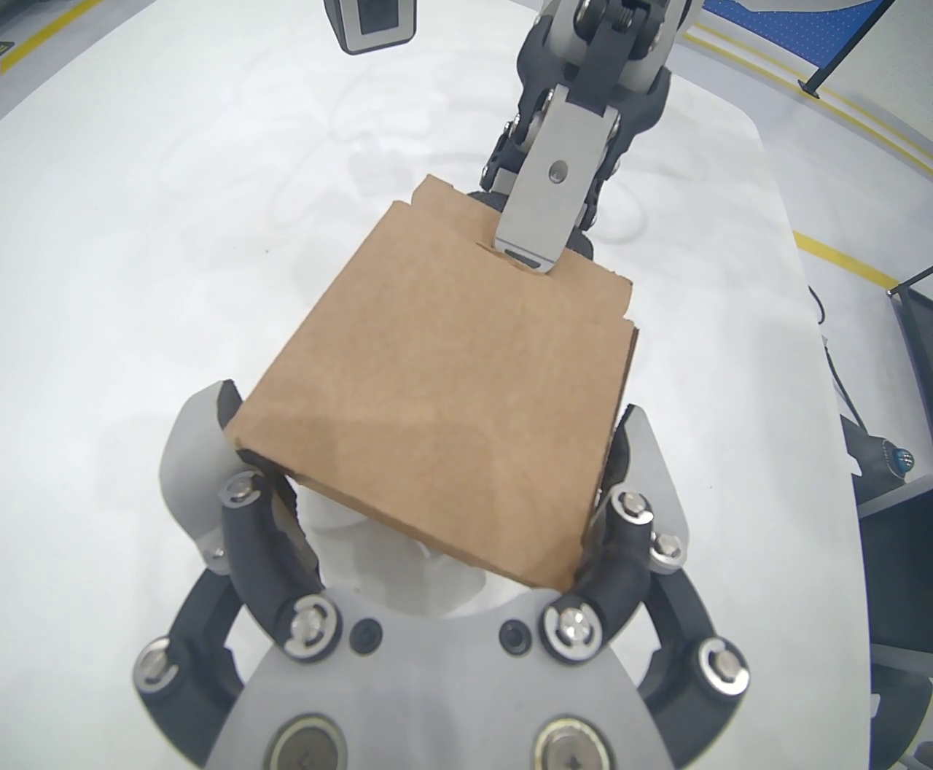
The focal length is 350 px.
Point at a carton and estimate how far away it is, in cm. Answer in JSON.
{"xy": [444, 410], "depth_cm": 9.9}
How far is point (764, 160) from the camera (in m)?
0.339
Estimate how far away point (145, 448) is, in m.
0.135
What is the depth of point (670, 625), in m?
0.071
